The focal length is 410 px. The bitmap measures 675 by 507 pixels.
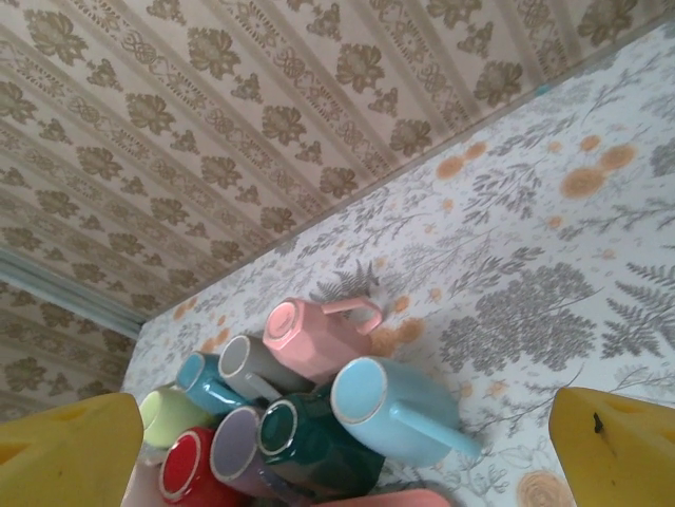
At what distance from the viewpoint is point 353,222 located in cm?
64.6

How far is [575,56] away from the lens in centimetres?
54.4

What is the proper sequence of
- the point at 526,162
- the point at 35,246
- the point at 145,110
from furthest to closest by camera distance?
the point at 35,246 → the point at 145,110 → the point at 526,162

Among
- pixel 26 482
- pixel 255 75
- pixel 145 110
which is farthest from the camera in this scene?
pixel 145 110

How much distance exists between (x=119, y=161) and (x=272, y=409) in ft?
1.655

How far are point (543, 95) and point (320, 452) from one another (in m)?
0.506

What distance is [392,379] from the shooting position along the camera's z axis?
33.2cm

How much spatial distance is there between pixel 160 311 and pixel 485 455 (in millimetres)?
799

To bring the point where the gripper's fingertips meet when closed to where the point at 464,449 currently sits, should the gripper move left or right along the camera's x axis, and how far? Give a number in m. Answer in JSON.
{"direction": "right", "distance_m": 0.096}

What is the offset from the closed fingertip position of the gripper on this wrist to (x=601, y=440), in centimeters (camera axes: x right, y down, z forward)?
(4.9, 0.0, -1.6)

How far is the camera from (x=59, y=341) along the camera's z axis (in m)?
0.852

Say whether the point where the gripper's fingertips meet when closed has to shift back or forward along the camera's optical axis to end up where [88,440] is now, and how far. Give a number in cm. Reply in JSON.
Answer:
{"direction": "back", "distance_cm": 1.8}

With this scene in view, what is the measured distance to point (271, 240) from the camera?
2.630 feet

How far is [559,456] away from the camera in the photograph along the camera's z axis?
92 mm

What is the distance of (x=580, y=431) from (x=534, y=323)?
0.330 metres

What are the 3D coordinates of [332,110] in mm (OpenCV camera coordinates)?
(-11, -208, 600)

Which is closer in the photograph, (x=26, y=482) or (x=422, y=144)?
(x=26, y=482)

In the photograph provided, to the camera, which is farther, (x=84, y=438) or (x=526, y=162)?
(x=526, y=162)

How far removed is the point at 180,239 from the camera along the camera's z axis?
0.798 meters

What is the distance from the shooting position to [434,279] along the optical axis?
48.7cm

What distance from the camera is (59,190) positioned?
705 millimetres

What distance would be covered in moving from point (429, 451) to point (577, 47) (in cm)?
53.2

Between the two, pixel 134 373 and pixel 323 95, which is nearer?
pixel 323 95

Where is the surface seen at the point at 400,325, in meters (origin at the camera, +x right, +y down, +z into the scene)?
(0.070, 0.085, 0.482)

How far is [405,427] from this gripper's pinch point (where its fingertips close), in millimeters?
260

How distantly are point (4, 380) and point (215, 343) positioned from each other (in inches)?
16.35

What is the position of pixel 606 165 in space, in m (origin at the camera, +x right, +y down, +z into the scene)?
(0.278, -0.091, 0.425)
